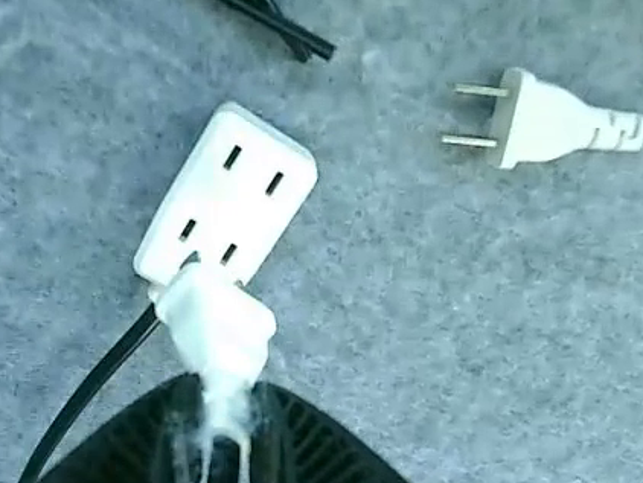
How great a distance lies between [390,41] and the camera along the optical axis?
17.3 cm

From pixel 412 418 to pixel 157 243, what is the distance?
0.101m

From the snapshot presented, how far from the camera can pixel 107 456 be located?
10.1 centimetres

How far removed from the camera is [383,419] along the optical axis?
21.6 cm

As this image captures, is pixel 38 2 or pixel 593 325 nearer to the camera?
pixel 38 2

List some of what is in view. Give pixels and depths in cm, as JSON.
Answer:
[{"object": "white plug", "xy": [218, 326], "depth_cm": 12.5}, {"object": "loose plug", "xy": [535, 121], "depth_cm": 17.0}, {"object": "white socket block", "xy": [230, 198], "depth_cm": 16.5}]

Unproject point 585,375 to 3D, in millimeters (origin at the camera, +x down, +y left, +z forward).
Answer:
(41, -80, 212)

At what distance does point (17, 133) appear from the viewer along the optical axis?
0.575ft

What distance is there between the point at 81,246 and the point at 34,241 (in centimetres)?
1.3

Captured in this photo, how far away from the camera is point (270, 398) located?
0.124 meters

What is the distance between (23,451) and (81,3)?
0.139 metres

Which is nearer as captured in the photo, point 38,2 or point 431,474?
point 38,2

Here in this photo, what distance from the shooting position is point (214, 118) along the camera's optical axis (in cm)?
16.2

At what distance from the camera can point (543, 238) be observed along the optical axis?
19.5 cm

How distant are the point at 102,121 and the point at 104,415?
93mm

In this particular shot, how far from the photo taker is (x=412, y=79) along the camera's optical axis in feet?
0.579

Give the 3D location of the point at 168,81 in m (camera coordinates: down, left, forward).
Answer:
(-0.040, 0.039, 0.173)
